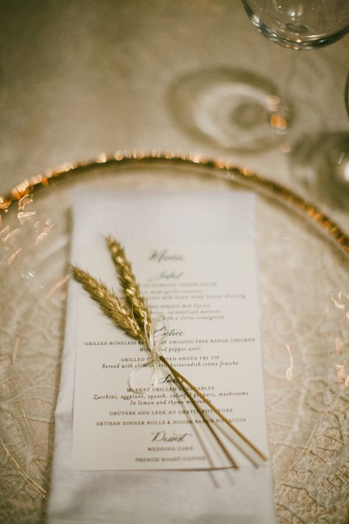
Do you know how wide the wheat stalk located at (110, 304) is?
0.014m
